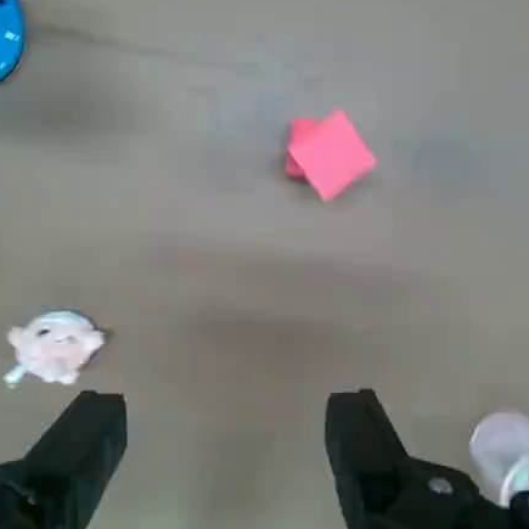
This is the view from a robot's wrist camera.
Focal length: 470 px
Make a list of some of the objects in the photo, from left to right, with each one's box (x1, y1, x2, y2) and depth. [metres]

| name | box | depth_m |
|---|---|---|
| white cartoon face figurine | [7, 311, 105, 384] | 0.526 |
| pink sticky note pad | [286, 117, 319, 179] | 0.520 |
| pink sticky note pad | [288, 109, 376, 201] | 0.440 |

